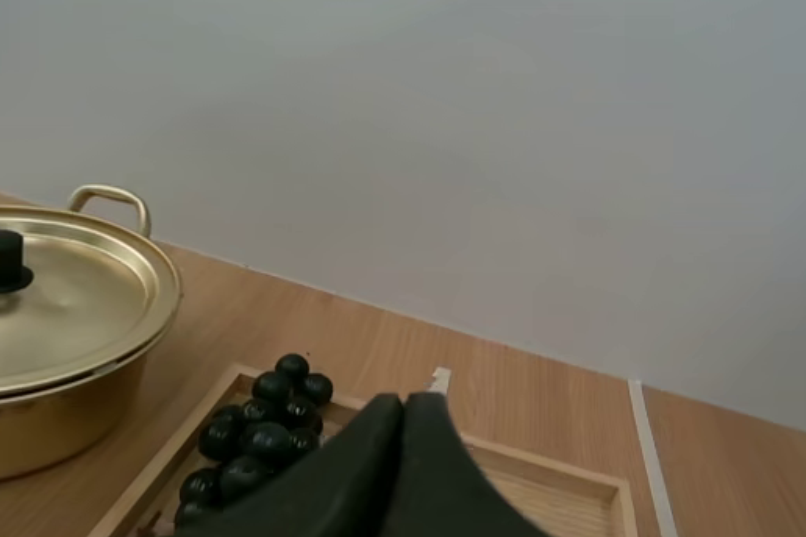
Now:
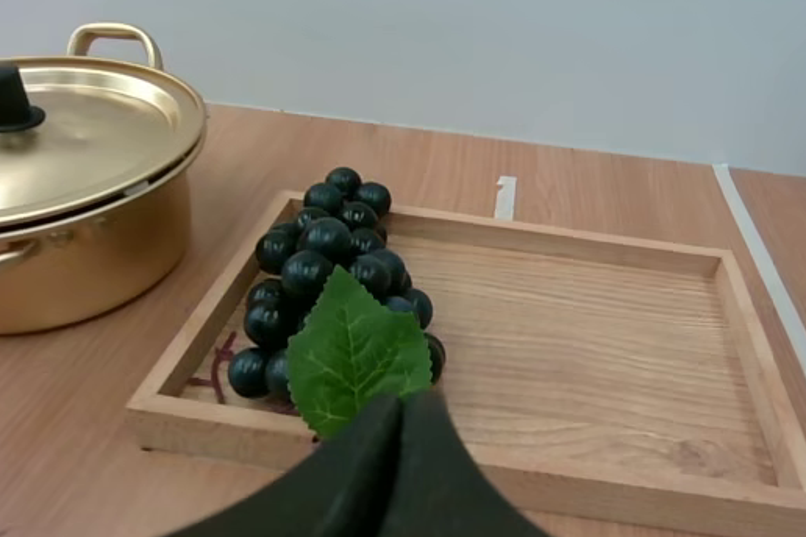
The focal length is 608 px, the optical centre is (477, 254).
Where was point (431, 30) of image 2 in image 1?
[397, 226]
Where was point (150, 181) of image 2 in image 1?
[118, 361]
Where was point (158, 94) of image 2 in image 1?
[140, 262]
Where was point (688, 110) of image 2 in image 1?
[610, 330]
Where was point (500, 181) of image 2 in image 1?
[436, 373]
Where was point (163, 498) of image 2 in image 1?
out of view
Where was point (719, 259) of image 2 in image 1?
[616, 489]
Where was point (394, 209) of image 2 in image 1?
[334, 399]
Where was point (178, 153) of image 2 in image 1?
[149, 335]
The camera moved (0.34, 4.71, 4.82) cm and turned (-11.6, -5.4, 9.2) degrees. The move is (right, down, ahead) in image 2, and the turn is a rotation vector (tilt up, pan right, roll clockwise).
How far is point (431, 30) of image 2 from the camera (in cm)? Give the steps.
Match in image 1: (397, 226)
Lens distortion: small
With the camera's turn undone = (397, 226) rotated by (11.6, 5.4, -9.2) degrees = (440, 110)
Parallax in y = 110 - 30 = 80 px
Pixels from centre = 110 - 254 = -144 px
Depth = (focal length × move down - pixels from centre × move ahead) / parallax = (608 × 4.71 - (-144) × 4.82) / 80 = (2863.68 - (-694.08)) / 80 = 3557.76 / 80 = 44.5 cm
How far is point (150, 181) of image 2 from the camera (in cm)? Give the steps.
Match in image 1: (118, 361)
Lens distortion: small
With the camera's turn undone = (118, 361) rotated by (11.6, 5.4, -9.2) degrees = (209, 283)
Parallax in y = 283 - 181 = 102 px
Pixels from centre = 283 - 254 = 29 px
Depth = (focal length × move down - pixels from centre × move ahead) / parallax = (608 × 4.71 - 29 × 4.82) / 102 = (2863.68 - 139.78) / 102 = 2723.9 / 102 = 26.7 cm
